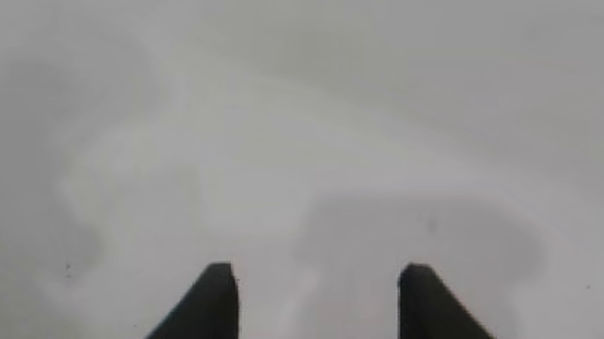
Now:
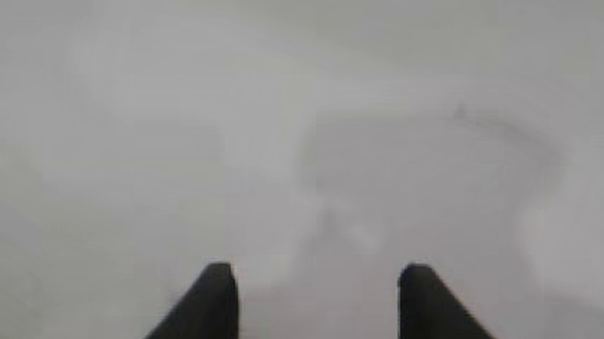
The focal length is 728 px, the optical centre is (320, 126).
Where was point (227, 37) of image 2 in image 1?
[200, 220]
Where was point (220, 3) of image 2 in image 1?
[193, 190]
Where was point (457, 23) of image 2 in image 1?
[405, 203]
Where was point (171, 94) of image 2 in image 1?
[148, 275]
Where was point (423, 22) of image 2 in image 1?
[375, 202]
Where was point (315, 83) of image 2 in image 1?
[280, 260]
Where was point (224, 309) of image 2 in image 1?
on the gripper
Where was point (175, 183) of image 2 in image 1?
out of view
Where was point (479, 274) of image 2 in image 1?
out of view
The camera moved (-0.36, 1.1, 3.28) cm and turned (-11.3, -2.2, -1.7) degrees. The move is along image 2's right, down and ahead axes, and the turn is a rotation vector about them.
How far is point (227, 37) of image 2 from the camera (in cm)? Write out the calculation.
Same point in image 1: (200, 220)
Lens distortion: small
Corrected for the turn = (200, 220) rotated by (11.3, 2.2, 1.7) degrees = (229, 73)
Shift in y = 73 - 37 = 36 px
Pixels from centre = 73 - 126 = -53 px
Depth = (focal length * move down - pixels from centre * move ahead) / shift = (728 * 1.1 - (-53) * 3.28) / 36 = (800.8 - (-173.84)) / 36 = 974.64 / 36 = 27.1 cm
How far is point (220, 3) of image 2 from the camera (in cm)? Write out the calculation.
Same point in image 1: (193, 190)
Lens distortion: small
Corrected for the turn = (193, 190) rotated by (11.3, 2.2, 1.7) degrees = (222, 43)
Shift in y = 43 - 3 = 40 px
Pixels from centre = 43 - 126 = -83 px
Depth = (focal length * move down - pixels from centre * move ahead) / shift = (728 * 1.1 - (-83) * 3.28) / 40 = (800.8 - (-272.24)) / 40 = 1073.04 / 40 = 26.8 cm
